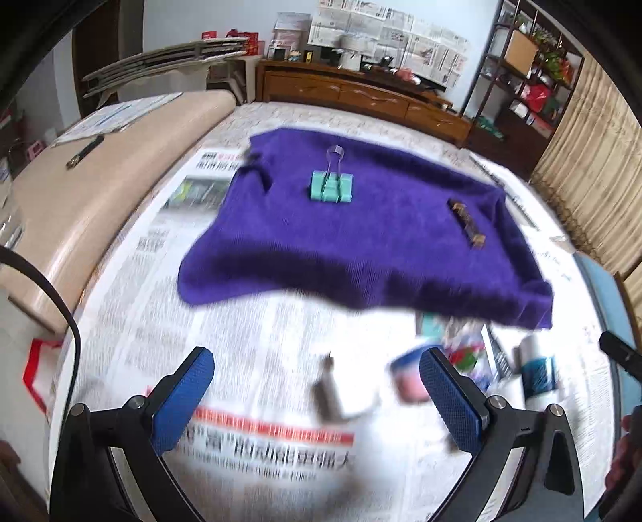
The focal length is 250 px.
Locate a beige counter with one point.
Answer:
[100, 193]

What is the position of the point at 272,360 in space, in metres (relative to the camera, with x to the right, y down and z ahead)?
(-0.028, 0.051, 0.148)

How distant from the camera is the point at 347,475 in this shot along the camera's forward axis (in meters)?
0.112

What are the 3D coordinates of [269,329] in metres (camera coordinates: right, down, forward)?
(-0.032, 0.033, 0.160)

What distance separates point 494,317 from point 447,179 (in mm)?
208

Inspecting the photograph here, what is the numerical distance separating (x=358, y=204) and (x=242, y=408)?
21.1 cm

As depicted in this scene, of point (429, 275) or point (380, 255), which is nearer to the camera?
point (429, 275)

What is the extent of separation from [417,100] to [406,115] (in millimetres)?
171

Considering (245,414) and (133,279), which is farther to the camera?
(133,279)

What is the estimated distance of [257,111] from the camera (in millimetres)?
398

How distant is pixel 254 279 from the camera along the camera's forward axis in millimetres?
168

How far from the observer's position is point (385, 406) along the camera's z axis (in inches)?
5.53

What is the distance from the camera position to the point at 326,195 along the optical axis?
0.766ft

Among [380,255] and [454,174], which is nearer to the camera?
[380,255]

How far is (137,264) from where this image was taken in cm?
17.0

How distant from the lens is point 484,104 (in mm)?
1361

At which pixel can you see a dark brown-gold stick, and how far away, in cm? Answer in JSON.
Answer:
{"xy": [468, 223], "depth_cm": 25.1}

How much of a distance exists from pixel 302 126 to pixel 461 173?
26.9 cm

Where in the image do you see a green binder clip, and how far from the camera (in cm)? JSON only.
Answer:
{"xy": [331, 186], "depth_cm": 23.4}

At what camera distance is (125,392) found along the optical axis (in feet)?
0.375

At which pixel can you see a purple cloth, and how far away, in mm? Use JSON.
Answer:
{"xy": [361, 233], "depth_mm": 219}

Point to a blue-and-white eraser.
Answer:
(538, 372)

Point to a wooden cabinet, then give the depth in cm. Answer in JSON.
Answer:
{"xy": [361, 96], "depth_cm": 152.8}
